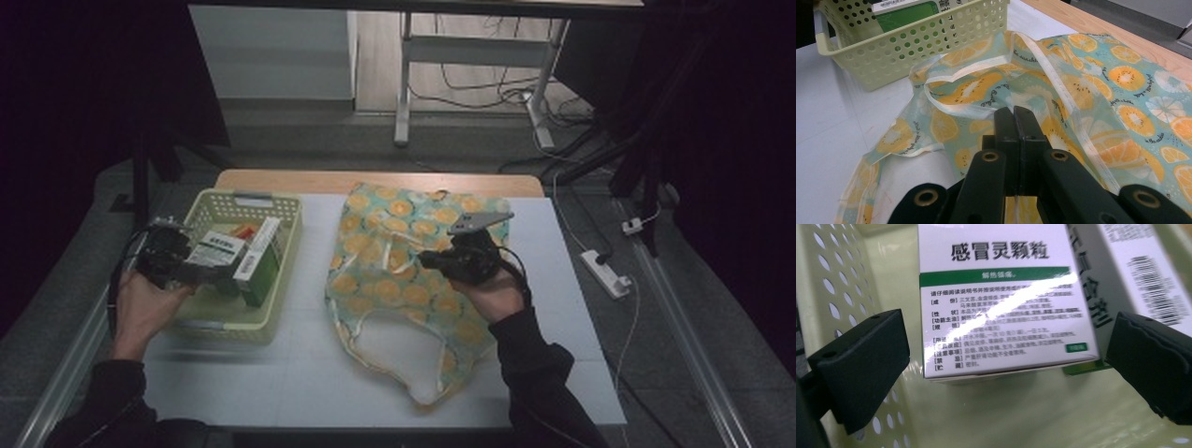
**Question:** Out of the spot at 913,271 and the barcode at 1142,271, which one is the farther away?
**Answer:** spot at 913,271

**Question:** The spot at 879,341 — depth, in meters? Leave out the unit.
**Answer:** 0.068

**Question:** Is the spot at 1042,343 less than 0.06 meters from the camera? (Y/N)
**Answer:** N.

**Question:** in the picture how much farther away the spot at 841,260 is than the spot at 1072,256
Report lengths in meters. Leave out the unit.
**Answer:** 0.030

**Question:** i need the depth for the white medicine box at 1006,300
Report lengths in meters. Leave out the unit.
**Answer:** 0.091

